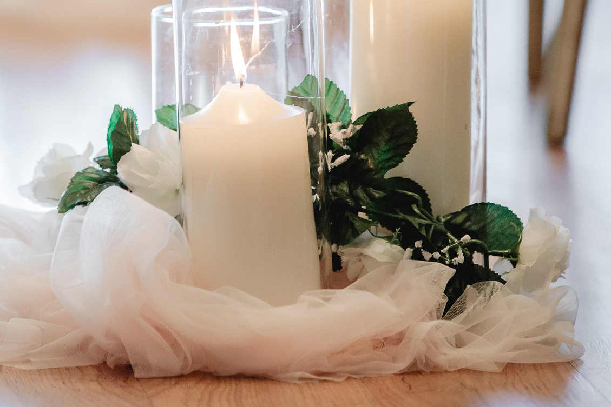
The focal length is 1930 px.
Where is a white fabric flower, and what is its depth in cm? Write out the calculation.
Position in the image: (154, 168)
Edge pixels: (150, 127), (161, 209)
Apparent size = √((161 − 150)² + (209 − 127)²) = 83 px
Actual size ≈ 4.9 cm
Distance from the camera = focal length × actual size ÷ apparent size = 1930 × 4.9 ÷ 83 = 113.9 cm
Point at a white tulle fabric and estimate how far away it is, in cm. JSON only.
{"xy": [177, 321], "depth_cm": 109.6}
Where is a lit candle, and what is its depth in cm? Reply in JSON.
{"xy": [416, 56], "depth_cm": 116.6}
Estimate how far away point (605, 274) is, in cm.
124.5
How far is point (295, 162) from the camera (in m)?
1.11
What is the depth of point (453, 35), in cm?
116.6
